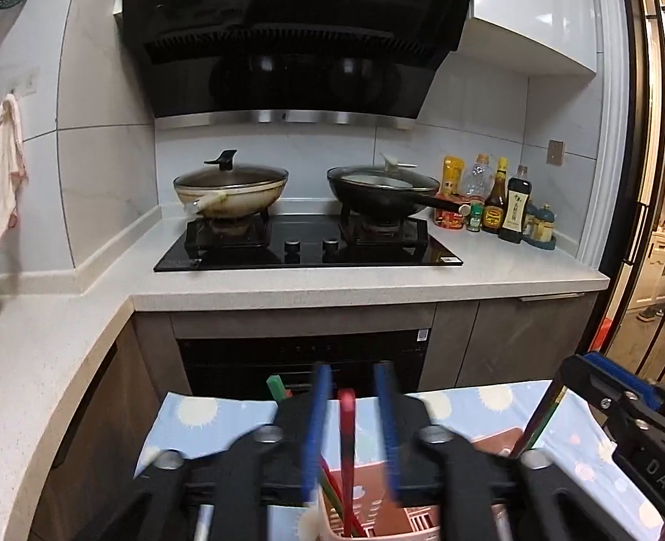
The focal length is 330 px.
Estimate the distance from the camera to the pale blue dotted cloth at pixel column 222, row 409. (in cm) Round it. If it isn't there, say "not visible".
41 centimetres
